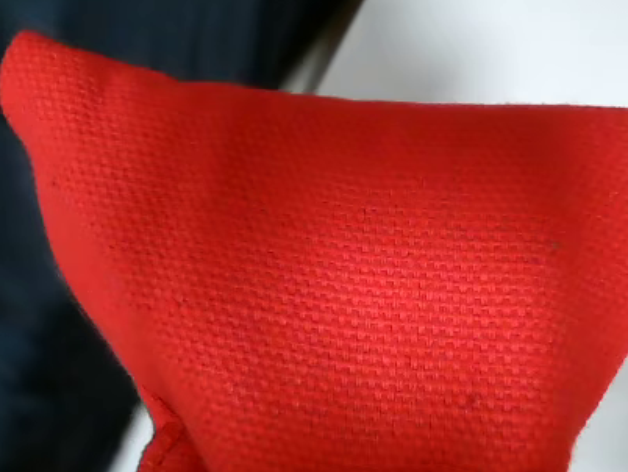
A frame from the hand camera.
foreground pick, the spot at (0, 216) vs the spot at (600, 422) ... the spot at (600, 422)
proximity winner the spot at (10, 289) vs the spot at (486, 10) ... the spot at (486, 10)
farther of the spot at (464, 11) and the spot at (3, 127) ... the spot at (3, 127)
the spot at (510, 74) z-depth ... 233 millimeters
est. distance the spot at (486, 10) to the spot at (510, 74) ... 30 millimeters
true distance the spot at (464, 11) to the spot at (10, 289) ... 429 millimeters
